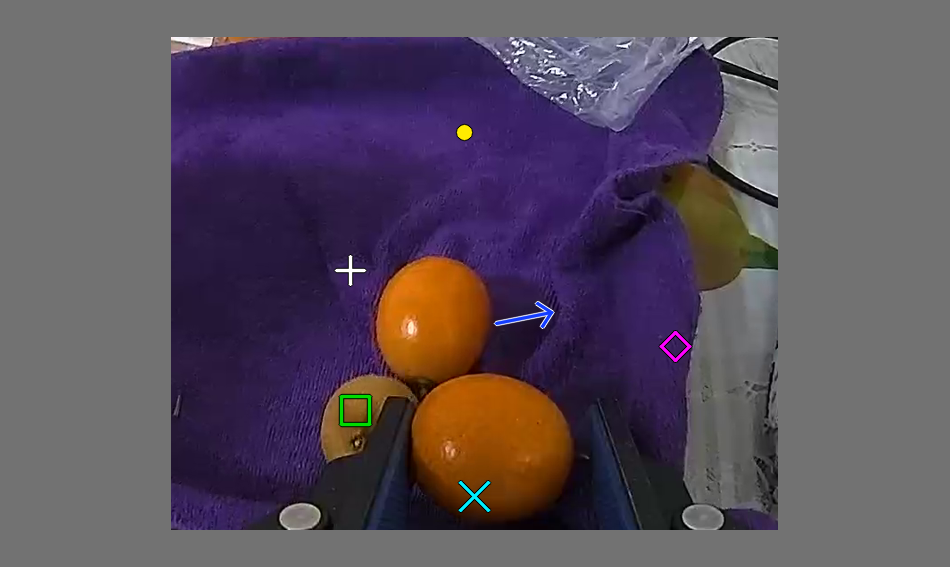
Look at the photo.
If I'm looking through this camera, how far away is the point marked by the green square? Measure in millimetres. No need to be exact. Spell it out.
one hundred twenty-nine millimetres
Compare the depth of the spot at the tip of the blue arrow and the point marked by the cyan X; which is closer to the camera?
the point marked by the cyan X
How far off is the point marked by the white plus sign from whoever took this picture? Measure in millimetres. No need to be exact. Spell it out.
one hundred eighty-two millimetres
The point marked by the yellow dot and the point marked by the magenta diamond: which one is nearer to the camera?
the point marked by the magenta diamond
